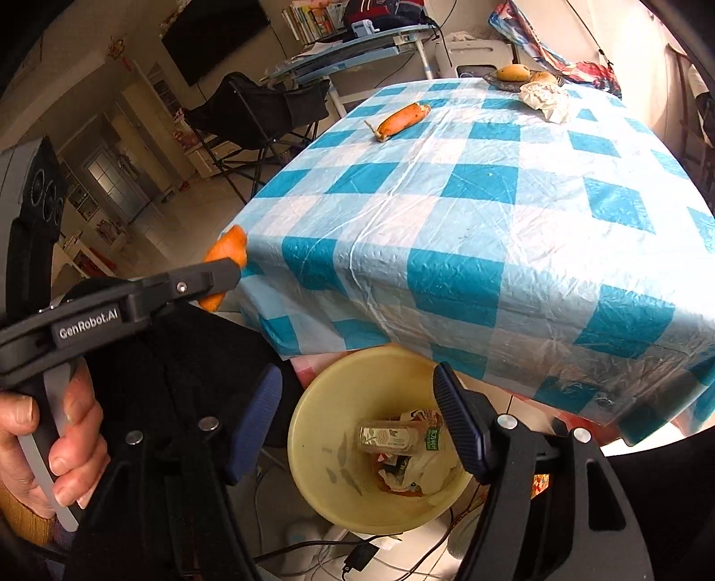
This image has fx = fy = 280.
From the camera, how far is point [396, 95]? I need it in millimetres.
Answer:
378 millimetres
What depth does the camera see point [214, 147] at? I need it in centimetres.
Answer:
182 centimetres
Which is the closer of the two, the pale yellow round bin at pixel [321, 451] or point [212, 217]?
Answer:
The pale yellow round bin at pixel [321, 451]
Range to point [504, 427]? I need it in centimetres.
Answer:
7 centimetres
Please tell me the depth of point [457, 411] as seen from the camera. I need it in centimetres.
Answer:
8 centimetres
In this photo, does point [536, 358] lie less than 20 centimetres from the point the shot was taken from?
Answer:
Yep
